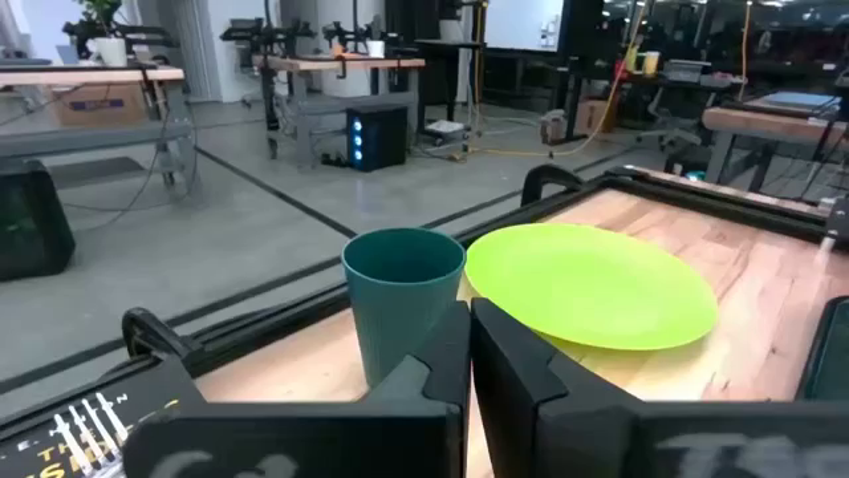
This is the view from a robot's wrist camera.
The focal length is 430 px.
Question: Which one's closer to the fingers, the plate at (x=585, y=283) or the cup at (x=405, y=263)?
Answer: The cup.

